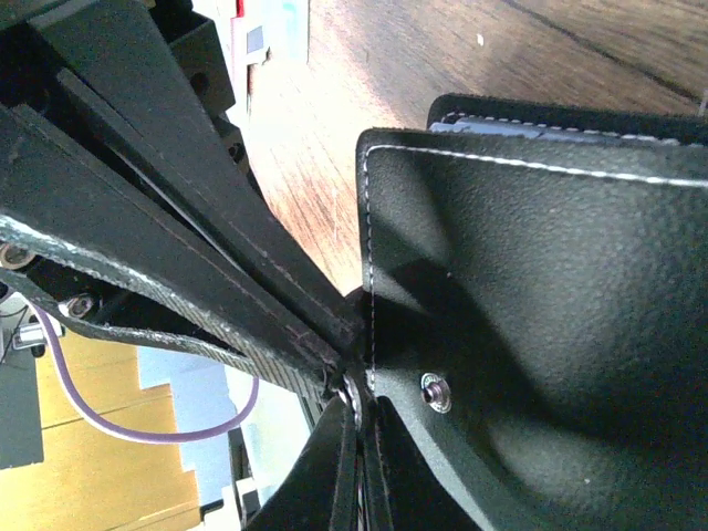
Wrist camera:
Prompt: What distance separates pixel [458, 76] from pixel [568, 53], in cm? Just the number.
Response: 3.3

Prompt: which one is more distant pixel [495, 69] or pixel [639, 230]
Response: pixel [495, 69]

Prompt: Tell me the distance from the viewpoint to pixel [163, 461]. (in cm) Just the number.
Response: 311.2

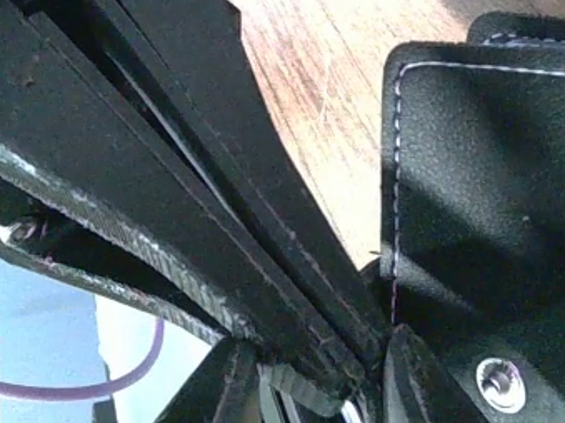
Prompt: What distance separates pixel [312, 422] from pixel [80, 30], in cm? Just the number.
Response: 20.0

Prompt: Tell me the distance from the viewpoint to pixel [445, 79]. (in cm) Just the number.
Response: 9.8

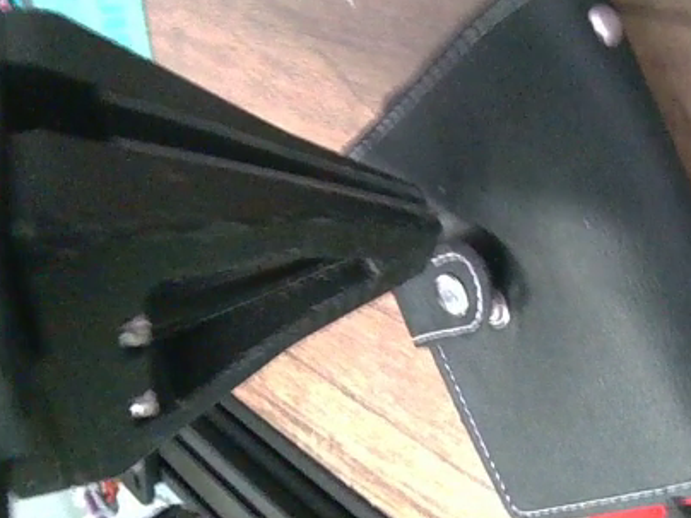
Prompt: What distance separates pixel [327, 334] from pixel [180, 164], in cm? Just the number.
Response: 14.3

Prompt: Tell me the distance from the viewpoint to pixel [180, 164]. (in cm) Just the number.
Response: 10.2

